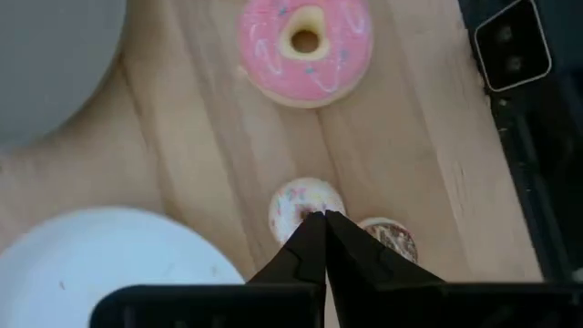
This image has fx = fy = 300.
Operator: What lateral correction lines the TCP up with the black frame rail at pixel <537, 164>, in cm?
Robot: Right: 15.1 centimeters
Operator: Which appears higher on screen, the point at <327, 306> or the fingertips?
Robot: The fingertips
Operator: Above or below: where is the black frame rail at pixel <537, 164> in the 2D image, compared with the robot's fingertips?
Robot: Above
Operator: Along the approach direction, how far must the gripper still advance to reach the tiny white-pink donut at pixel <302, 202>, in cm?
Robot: About 6.8 centimeters
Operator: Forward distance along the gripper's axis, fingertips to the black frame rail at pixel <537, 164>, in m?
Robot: About 0.086 meters
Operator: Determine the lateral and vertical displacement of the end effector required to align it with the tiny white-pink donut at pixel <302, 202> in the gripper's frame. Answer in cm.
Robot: Left: 0.5 centimeters / down: 2.8 centimeters
